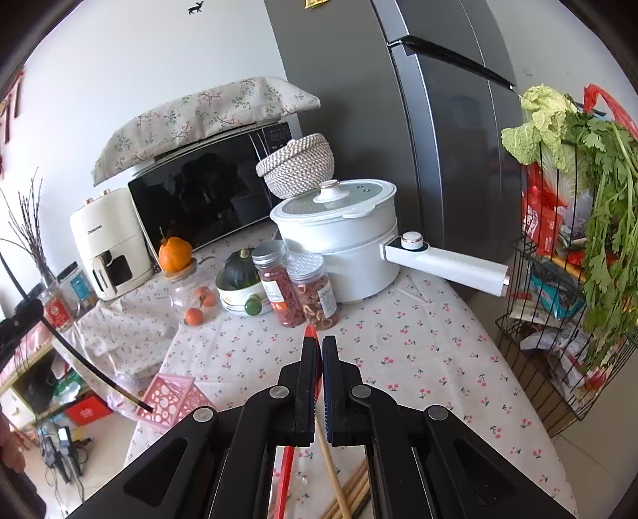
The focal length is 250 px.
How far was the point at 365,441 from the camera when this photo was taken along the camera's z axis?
6.5 cm

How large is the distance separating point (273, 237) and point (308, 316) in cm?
37.6

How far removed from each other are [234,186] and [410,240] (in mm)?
454

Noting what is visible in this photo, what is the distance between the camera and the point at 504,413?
0.646 feet

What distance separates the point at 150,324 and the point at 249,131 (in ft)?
1.96

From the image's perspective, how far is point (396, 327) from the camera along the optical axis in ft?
1.23

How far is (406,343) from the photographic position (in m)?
0.34

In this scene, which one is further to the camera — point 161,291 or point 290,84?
point 161,291

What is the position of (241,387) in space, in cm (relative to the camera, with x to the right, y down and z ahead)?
(-12.2, 16.4, 34.1)

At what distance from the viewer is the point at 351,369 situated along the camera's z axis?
0.309 ft

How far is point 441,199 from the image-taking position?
49.5 cm

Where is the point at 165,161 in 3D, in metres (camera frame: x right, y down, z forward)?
(-0.369, -0.284, 0.447)

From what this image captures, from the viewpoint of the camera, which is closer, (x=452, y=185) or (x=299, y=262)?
(x=299, y=262)

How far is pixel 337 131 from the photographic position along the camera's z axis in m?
0.68

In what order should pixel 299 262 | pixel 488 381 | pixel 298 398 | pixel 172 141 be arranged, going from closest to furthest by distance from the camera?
1. pixel 298 398
2. pixel 488 381
3. pixel 299 262
4. pixel 172 141

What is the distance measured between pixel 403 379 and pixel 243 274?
13.44 inches

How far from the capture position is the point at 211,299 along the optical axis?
0.54 m

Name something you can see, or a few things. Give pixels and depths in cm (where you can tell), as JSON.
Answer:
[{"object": "tablecloth", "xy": [419, 351], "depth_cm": 32.3}, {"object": "red utensil", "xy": [285, 479]}]
